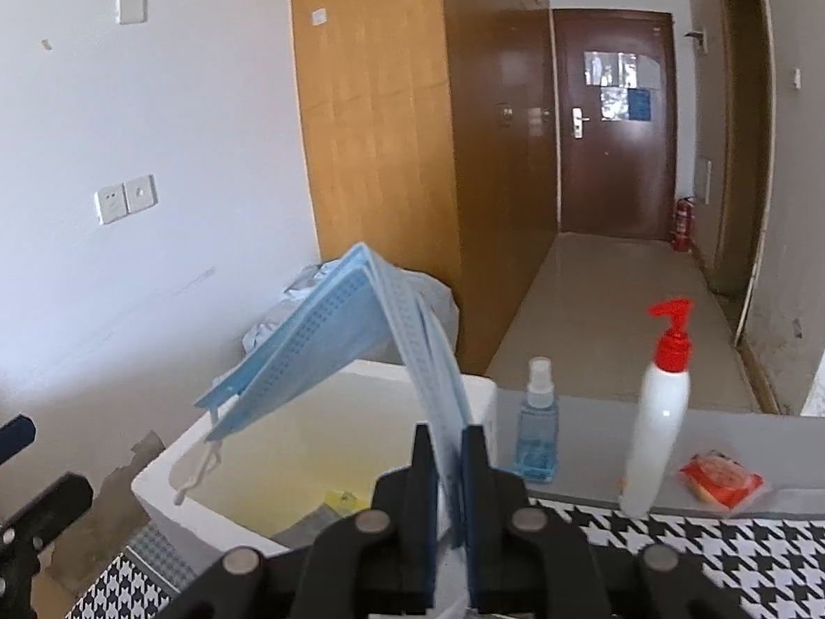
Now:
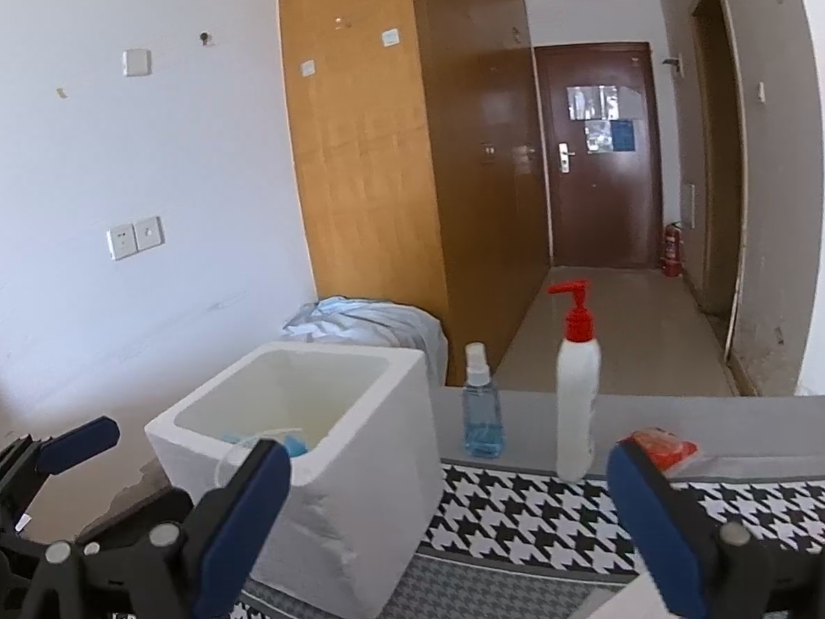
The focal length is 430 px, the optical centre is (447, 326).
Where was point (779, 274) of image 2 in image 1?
[801, 266]
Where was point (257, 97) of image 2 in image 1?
[262, 47]
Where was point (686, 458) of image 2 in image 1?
[752, 493]
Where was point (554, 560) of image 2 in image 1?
hidden
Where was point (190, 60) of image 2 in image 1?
[190, 7]
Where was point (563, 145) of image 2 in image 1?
[577, 110]
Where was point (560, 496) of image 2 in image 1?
[623, 534]
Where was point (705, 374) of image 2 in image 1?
[716, 358]
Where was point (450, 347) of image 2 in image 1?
[460, 318]
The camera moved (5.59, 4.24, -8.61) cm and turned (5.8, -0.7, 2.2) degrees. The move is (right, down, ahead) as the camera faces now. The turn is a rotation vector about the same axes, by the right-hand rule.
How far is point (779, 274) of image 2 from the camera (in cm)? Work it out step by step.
Same point in image 1: (801, 266)
Lens distortion: too large to triangulate
Depth by eye ≈ 126.0 cm
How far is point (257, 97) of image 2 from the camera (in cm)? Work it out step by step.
Same point in image 1: (262, 47)
Lens distortion: too large to triangulate
Depth by eye ≈ 131.2 cm
